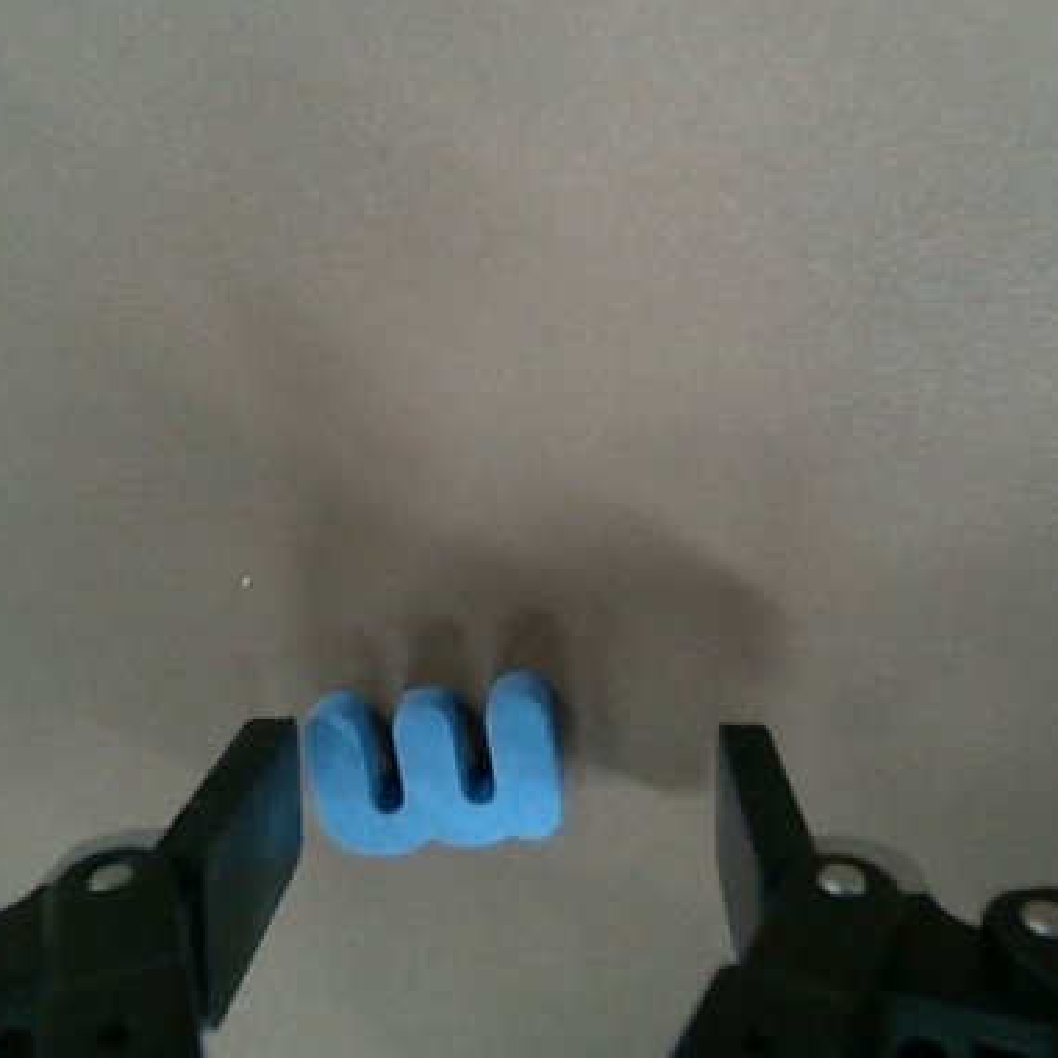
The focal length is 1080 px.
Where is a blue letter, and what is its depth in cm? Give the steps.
Pixel: (431, 762)
Endpoints: (308, 781), (559, 753)
Apparent span = √((559 - 308)² + (781 - 753)²) = 253 px
Actual span ≈ 3.7 cm
Depth = focal length × actual span / apparent span = 1080 × 3.7 / 253 = 15.8 cm
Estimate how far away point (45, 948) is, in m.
0.104
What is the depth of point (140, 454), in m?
0.155
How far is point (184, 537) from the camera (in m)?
0.158
